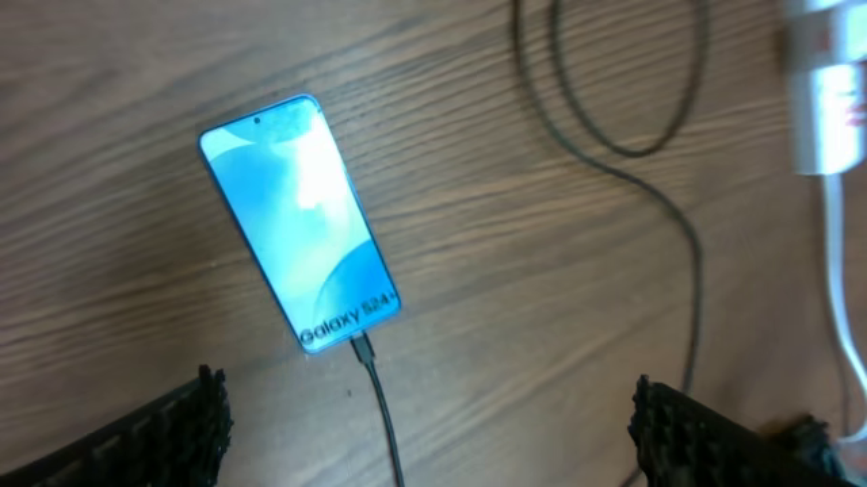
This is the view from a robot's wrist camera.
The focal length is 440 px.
Up or down from the gripper's aim in the wrist cam: how far to the phone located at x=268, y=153? Answer in m. Answer: 0.004 m up
how far left-right is the phone relative to the hand
Answer in m. Answer: 0.101 m left
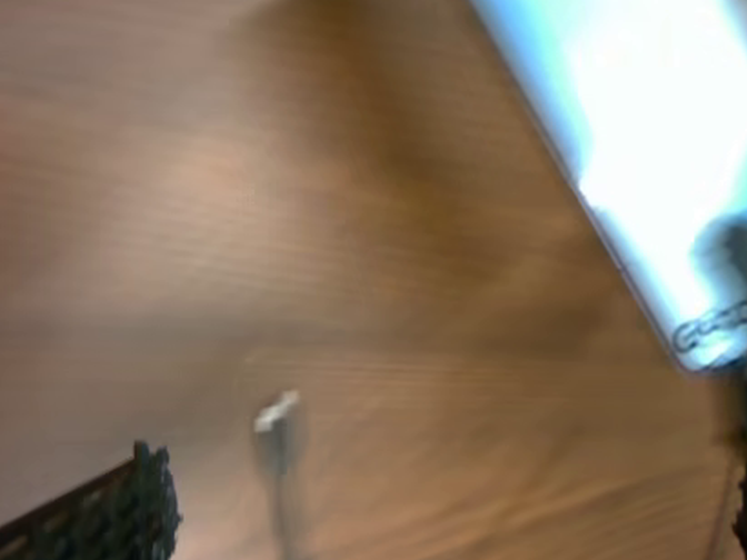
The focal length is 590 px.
Up or down from the gripper's aim in the wrist cam: how far to the phone? Answer in m. Answer: 0.060 m up
how far left-right is the phone relative to the hand
Answer in m. Answer: 0.052 m right
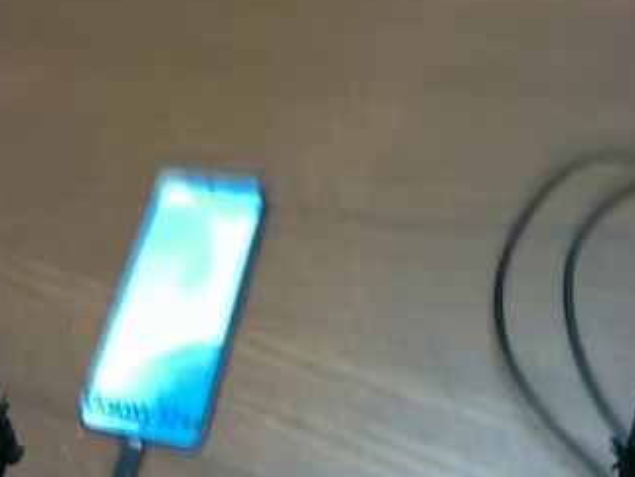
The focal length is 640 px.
how far left-right is the phone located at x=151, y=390 relative to the hand
Answer in m. Answer: 0.096 m left
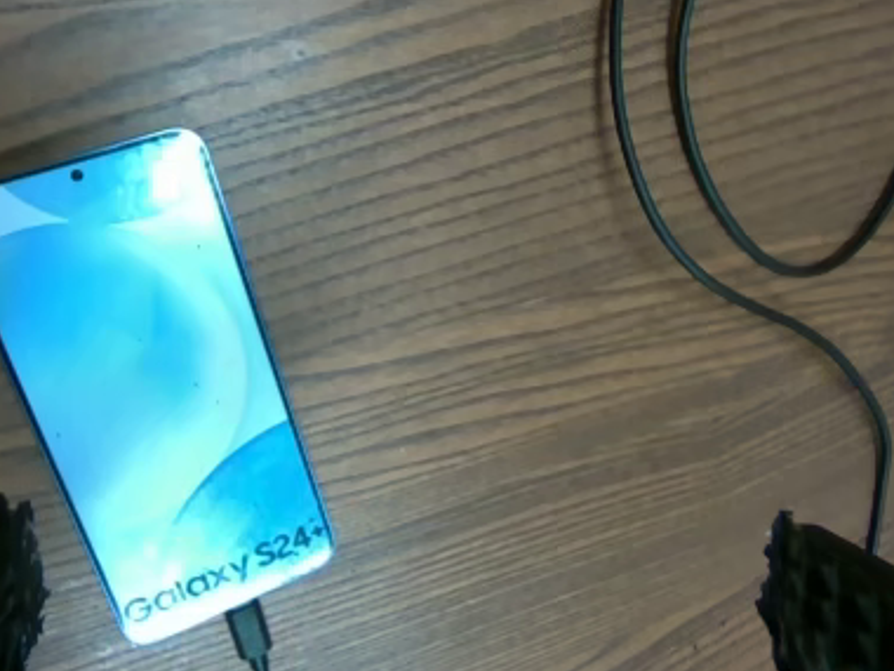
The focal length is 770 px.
how far left-right is the phone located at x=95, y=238 relative to the hand
Answer in m. Answer: 0.092 m left
